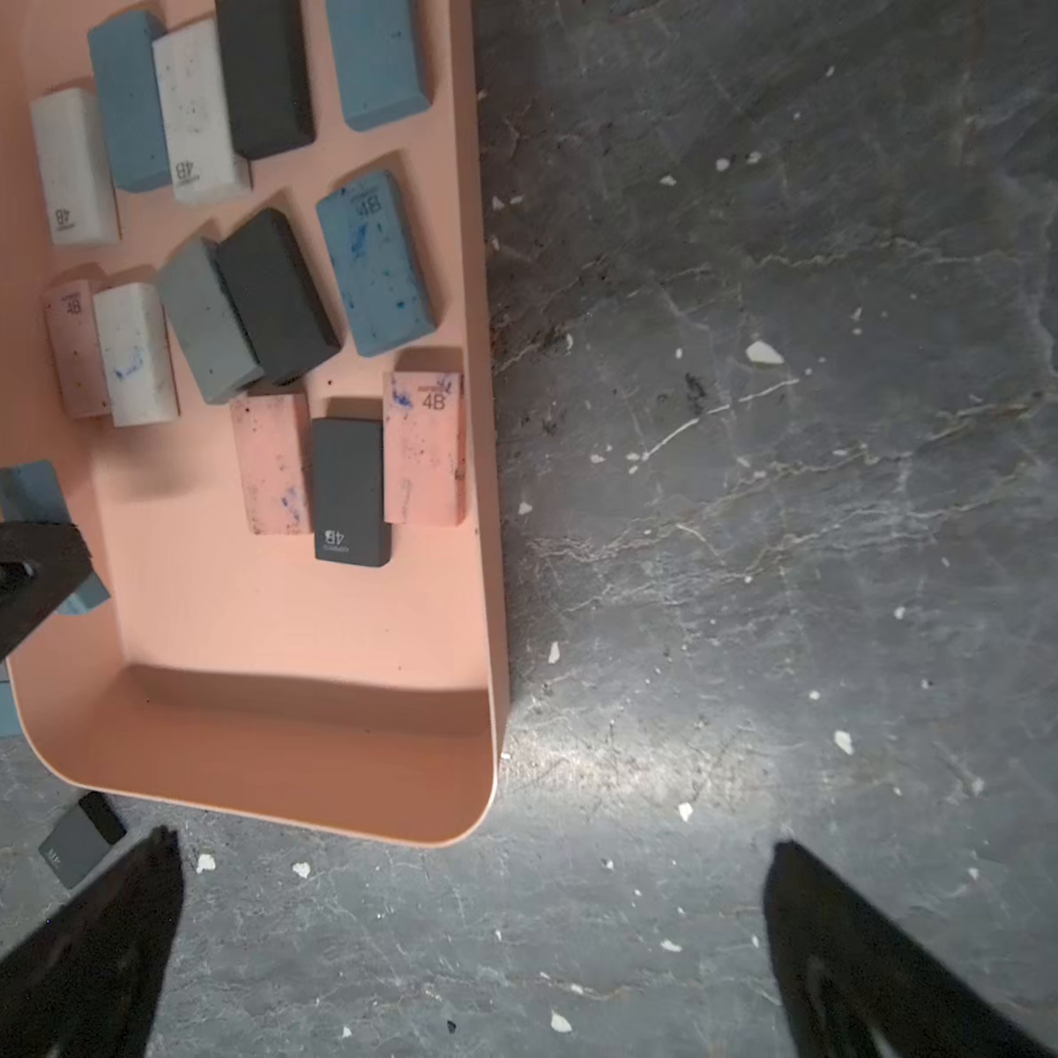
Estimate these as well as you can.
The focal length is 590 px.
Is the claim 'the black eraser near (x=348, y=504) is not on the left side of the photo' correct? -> no
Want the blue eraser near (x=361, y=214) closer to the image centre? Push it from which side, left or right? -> left
